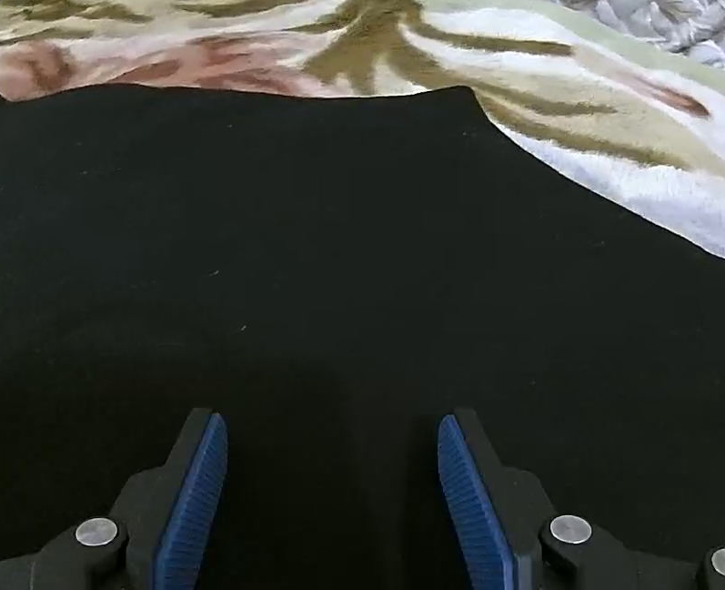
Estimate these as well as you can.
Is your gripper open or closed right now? It is open, with a clear gap between the two fingers.
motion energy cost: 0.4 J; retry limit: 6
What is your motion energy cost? 0.4 J
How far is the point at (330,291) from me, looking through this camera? 15.5 cm
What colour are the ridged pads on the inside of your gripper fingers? Blue
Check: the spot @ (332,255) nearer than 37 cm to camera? yes
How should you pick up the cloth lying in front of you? Pinch a raised fold or an edge gently between the fingers and lift slowly, so it doesn't snag or drag the fabric underneath.
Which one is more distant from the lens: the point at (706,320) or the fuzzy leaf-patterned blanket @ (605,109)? the fuzzy leaf-patterned blanket @ (605,109)
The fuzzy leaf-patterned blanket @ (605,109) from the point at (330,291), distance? 18.4 cm
